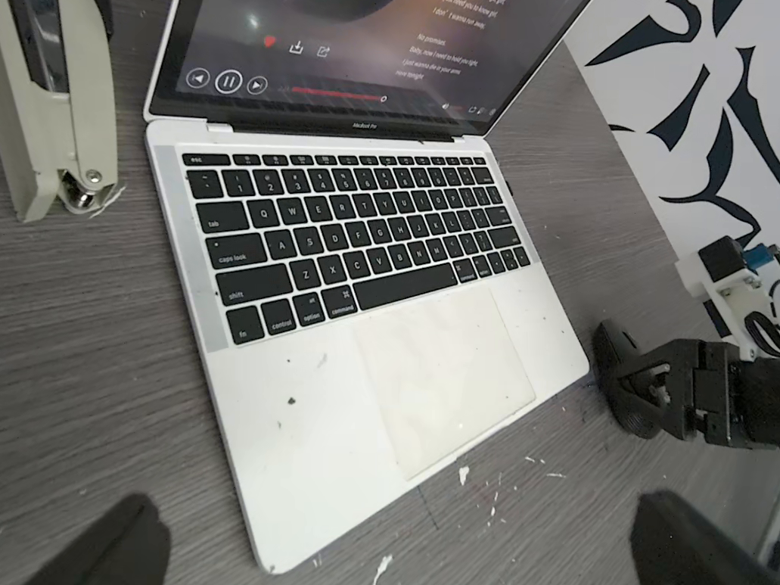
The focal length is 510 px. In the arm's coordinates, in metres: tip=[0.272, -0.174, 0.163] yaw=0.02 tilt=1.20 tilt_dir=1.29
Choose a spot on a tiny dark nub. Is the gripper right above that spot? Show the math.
Tiny dark nub: pixel (508, 189)
Where the gripper would land: (159, 577)
Offset right in the picture ≈ 0.239 m
Offset up in the picture ≈ 0.296 m
Picture right, in the arm's axes = (cos(yaw), sin(yaw)) = (cos(0.02), sin(0.02)) = (1.000, 0.020)
Picture up, in the arm's axes = (-sin(yaw), cos(yaw)) = (-0.020, 1.000)
Move = offset right · picture right + offset up · picture up = 0.239 · (1.000, 0.020) + 0.296 · (-0.020, 1.000) = (0.233, 0.301) m
Target = tip + move = (0.272, -0.174) + (0.233, 0.301) = (0.505, 0.127) m
Distance to move = √(0.233² + 0.301²) = 0.381 m
Lined up (within 0.02 m)? 0.381 ≥ 0.02, so no
